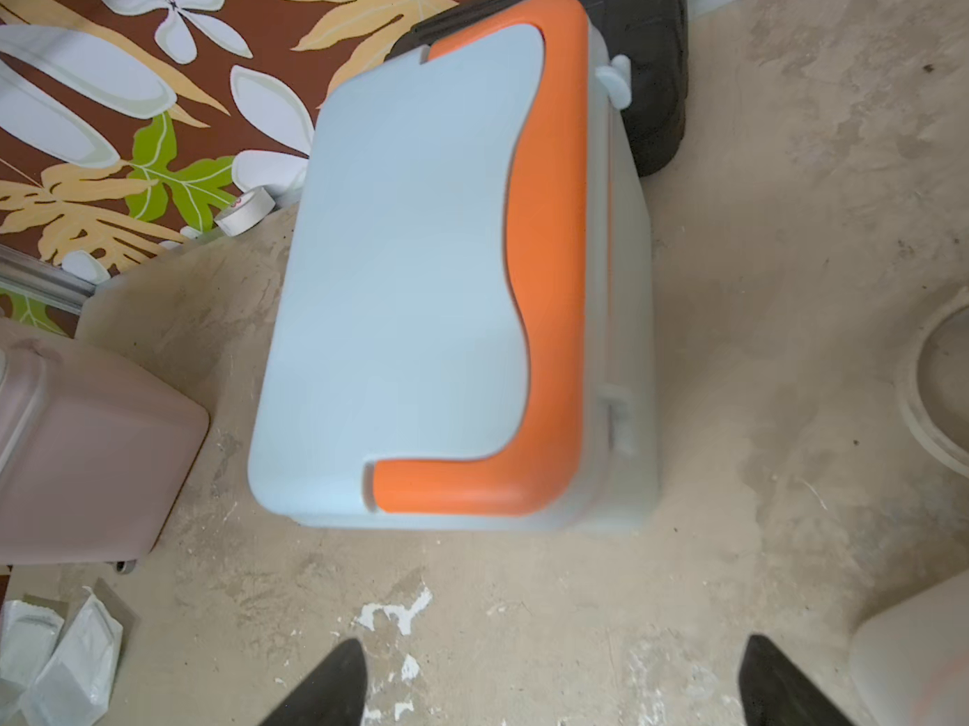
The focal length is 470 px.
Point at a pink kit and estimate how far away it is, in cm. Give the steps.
Location: (28, 452)
Edges: (46, 333), (46, 564)
Apparent size = 564 - 333 = 231 px
Real size: about 17.4 cm
Distance from the camera = focal length * real size / apparent size = 470 * 17.4 / 231 = 35.4 cm
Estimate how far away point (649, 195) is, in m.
0.338
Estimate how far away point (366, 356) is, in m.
0.185
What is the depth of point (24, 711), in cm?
43.5
